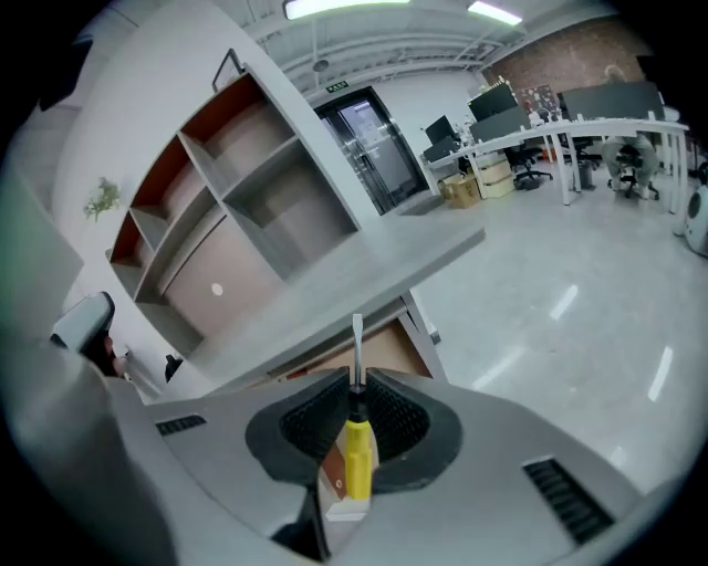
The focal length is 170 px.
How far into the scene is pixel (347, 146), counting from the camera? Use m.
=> 2.610
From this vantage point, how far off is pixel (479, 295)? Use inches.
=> 36.0
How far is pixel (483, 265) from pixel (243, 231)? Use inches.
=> 56.0
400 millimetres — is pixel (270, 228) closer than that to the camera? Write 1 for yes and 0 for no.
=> 0
